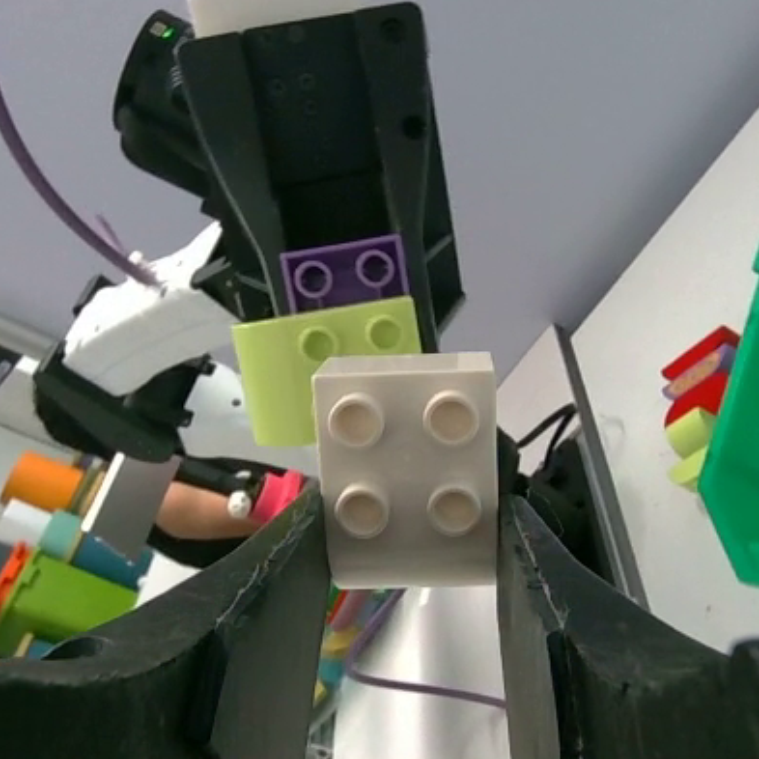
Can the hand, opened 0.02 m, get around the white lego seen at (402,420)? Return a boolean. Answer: False
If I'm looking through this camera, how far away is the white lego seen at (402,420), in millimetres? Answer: Around 131 mm.
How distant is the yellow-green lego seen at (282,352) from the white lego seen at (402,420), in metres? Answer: 0.066 m
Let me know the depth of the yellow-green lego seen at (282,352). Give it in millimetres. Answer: That's 186 mm.
